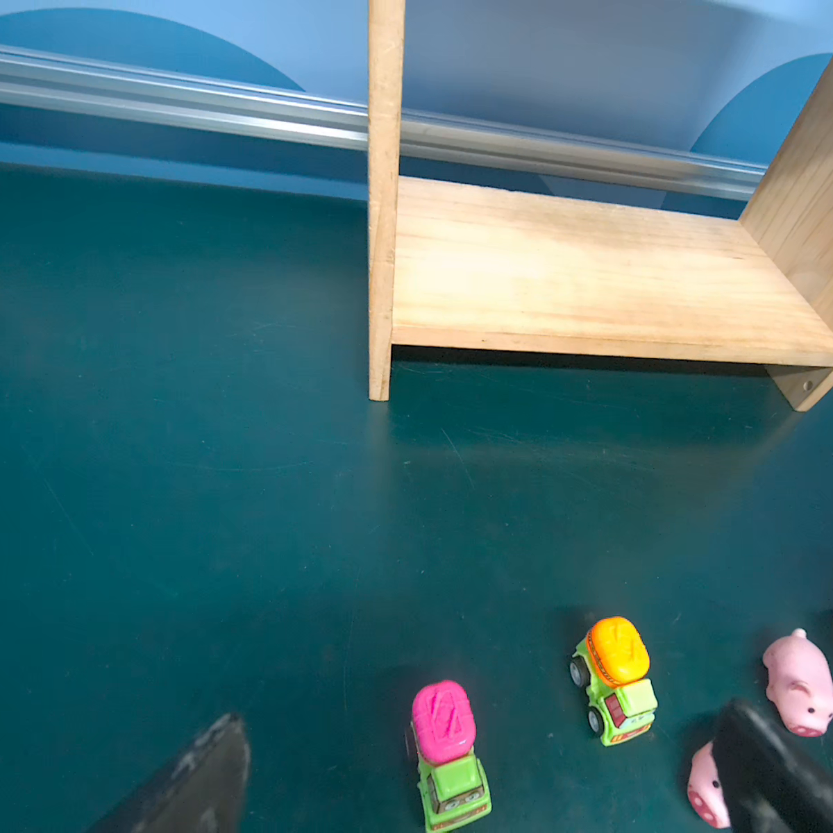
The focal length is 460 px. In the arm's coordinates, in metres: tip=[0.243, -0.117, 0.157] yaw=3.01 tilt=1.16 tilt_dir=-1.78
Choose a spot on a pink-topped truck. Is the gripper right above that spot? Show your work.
Pink-topped truck: at (446, 750)
Spot straight below the gripper: (407, 811)
Error right in the image ≈ 0.012 m
Error up in the image ≈ 0.018 m
Image right, in the arm's axes = (cos(yaw), sin(yaw)) = (cos(3.01), sin(3.01)) = (-0.991, 0.131)
Image up, in the arm's axes = (-sin(yaw), cos(yaw)) = (-0.131, -0.991)
Move = error right × image right + error up × image up = 0.012 × (-0.991, 0.131) + 0.018 × (-0.131, -0.991) = (-0.014, -0.016) m
Target = tip + move = (0.243, -0.117) + (-0.014, -0.016) = (0.229, -0.133) m
Distance to move = √((-0.014)² + (-0.016)²) = 0.021 m
Lined up (within 0.02 m)? 0.021 ≥ 0.02, so no
